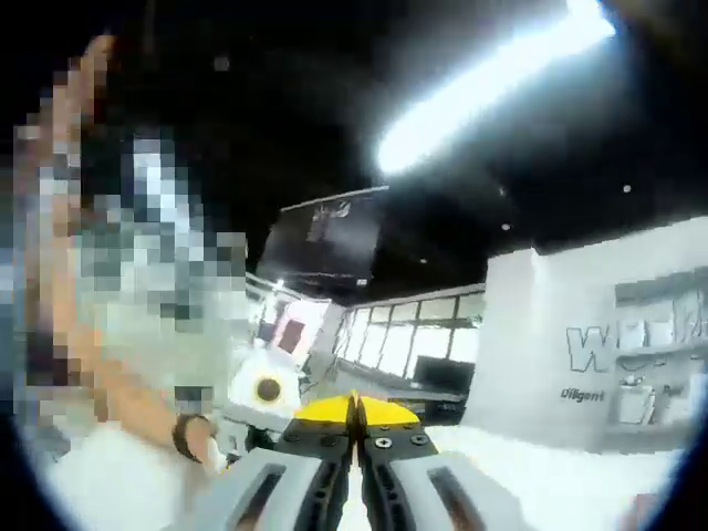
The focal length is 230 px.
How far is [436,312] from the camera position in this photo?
418.8 cm

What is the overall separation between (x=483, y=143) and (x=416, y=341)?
3635 millimetres

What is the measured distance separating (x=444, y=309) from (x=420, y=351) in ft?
2.925

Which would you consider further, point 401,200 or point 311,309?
point 401,200

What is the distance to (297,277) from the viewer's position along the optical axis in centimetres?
79.8

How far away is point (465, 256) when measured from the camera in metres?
3.011

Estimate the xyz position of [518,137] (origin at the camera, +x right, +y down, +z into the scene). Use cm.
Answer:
(132.1, -122.0, 127.5)

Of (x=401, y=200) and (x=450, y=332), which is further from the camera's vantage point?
(x=450, y=332)

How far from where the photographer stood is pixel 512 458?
420mm

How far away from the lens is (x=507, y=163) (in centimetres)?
155.5

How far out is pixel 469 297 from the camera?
11.981 ft

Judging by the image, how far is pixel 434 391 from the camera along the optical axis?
2.259 metres

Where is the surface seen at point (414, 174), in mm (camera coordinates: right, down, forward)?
(567, -1112, 2081)

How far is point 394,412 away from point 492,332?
2.705m

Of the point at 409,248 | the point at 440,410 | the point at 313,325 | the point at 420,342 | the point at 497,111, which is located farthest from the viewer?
the point at 420,342

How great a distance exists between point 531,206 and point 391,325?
3940mm

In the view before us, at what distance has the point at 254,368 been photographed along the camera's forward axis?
7.94 inches
